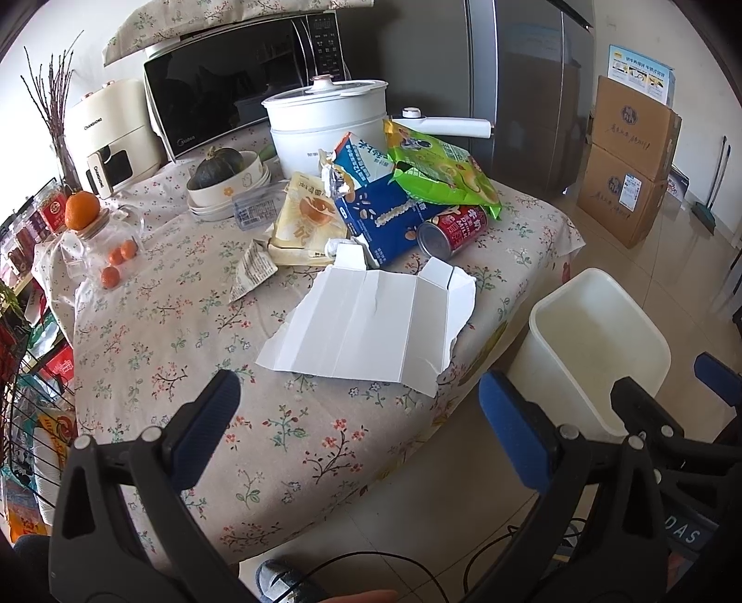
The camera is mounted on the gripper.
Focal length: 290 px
Q: I need the width of the red can at x=452, y=232. Give it in centimeters.
A: 4.7 cm.
Q: Let me check the distance from the red can at x=452, y=232 to the flattened white carton at x=371, y=325. Give it in centimeters.
A: 13.8 cm.
Q: Give me the depth of the small torn wrapper at x=253, y=272. Give it in centimeters.
A: 32.1 cm.
Q: How far does the worktop at x=153, y=334 lie from the point of view of this shot? Give it in centimeters.
A: 30.3 cm.
Q: closer to camera: the green snack bag at x=441, y=172 or the flattened white carton at x=371, y=325?
A: The flattened white carton.
